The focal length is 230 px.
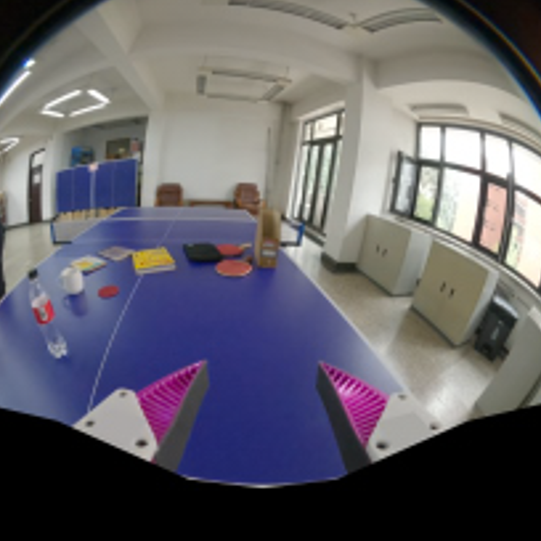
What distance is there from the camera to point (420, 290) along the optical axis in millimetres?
2427

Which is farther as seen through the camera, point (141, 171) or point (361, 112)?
point (141, 171)

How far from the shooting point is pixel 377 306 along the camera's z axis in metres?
2.580

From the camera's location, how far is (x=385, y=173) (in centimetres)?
306.8

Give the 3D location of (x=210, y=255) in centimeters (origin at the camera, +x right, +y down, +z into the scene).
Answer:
(-29.4, -7.4, 112.3)

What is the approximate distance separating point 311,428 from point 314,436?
0.020 metres

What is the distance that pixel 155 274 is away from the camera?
2.961ft

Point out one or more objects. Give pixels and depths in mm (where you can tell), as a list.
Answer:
- plastic bottle (54, 335)
- blue counter (258, 340): 618 mm

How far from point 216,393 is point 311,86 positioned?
19.564 ft

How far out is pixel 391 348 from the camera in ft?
6.044

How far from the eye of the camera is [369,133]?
2.732 meters

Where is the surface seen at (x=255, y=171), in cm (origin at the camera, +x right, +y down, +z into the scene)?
(-41.0, -293.2, 639.3)

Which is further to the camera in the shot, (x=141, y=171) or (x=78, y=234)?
(x=141, y=171)

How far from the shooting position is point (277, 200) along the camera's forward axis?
6905 millimetres

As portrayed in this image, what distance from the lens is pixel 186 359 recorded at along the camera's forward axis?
50.9 cm

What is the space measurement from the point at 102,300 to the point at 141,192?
6.207 meters

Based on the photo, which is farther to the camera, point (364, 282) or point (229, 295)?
point (364, 282)

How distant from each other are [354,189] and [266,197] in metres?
4.140
